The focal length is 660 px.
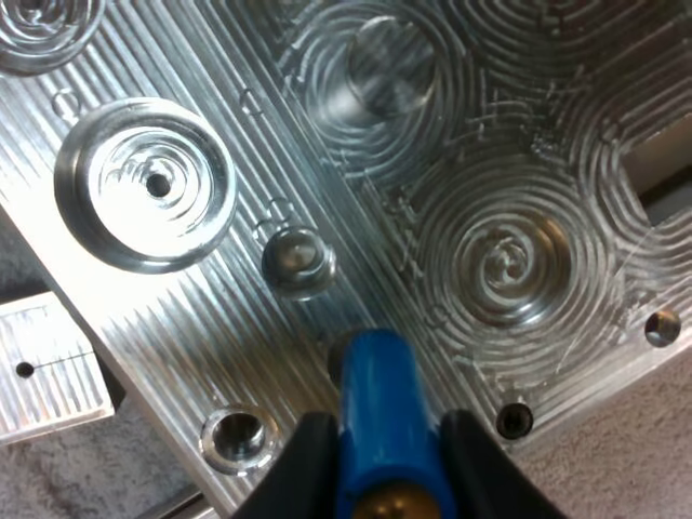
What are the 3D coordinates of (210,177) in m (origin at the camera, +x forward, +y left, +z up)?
(0.157, 0.034, 0.022)

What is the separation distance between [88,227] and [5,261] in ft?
0.23

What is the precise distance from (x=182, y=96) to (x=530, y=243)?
0.304 ft

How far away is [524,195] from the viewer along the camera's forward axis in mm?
167

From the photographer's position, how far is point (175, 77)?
0.15m

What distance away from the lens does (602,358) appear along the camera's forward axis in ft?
0.59

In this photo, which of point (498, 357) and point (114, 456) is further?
point (114, 456)

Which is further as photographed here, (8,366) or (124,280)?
(8,366)

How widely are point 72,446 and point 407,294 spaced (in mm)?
131

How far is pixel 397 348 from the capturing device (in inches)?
5.27

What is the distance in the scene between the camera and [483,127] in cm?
16.2

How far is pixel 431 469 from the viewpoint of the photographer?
0.09 m

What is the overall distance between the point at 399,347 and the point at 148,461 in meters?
0.13

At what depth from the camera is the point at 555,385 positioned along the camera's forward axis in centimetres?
17.8

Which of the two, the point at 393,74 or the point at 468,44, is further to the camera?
the point at 468,44

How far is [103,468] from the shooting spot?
22.4 centimetres

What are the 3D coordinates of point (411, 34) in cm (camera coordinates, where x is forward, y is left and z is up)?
(11.5, -1.0, 4.1)

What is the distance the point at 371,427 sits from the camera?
0.321 ft

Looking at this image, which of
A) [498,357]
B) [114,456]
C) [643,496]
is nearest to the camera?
[498,357]

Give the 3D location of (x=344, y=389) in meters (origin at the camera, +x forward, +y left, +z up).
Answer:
(0.121, 0.002, -0.022)

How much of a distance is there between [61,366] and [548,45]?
15.5 cm

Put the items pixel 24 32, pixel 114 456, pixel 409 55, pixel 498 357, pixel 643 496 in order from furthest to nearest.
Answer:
1. pixel 643 496
2. pixel 114 456
3. pixel 498 357
4. pixel 24 32
5. pixel 409 55

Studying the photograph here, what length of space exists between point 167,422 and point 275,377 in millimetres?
29
